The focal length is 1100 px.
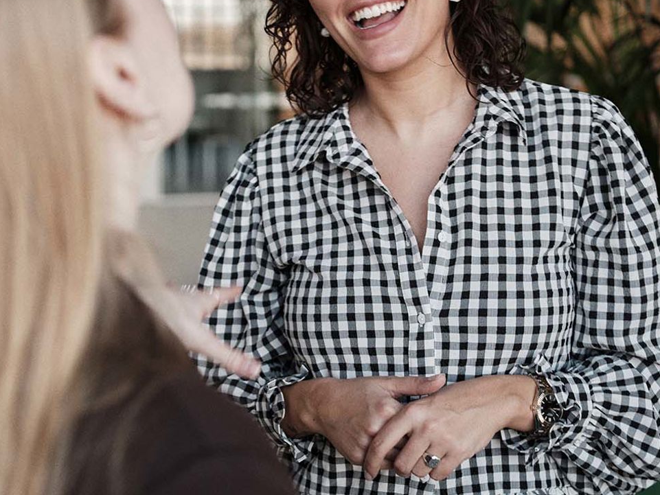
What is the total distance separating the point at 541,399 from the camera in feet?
4.15

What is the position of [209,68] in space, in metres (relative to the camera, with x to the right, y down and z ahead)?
(-1.15, -1.72, 10.50)

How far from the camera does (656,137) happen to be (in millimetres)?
2964

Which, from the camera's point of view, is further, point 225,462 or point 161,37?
point 161,37

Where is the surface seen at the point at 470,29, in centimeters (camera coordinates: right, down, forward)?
(19, -29, 146)

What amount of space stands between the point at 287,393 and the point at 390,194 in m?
0.27

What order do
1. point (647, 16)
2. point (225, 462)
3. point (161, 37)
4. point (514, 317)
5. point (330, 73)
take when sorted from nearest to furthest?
1. point (225, 462)
2. point (161, 37)
3. point (514, 317)
4. point (330, 73)
5. point (647, 16)

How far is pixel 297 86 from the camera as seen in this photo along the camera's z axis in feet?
5.15

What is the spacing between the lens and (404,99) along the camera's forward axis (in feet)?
4.64

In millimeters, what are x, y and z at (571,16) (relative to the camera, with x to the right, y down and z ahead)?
(707, -679, 3241)

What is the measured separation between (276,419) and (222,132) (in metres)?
9.29

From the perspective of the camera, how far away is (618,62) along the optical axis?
10.7 feet

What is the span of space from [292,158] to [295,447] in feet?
1.19

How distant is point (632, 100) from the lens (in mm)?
2814

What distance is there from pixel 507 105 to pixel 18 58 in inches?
33.5

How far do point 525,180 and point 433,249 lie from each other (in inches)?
5.5

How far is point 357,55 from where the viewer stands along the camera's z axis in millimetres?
1397

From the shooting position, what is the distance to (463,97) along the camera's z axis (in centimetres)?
144

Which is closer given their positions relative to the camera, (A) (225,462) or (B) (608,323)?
(A) (225,462)

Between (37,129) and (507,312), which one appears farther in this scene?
(507,312)

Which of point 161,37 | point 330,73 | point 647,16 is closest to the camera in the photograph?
point 161,37

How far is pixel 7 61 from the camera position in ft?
2.00

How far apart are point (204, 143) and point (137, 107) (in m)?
9.84
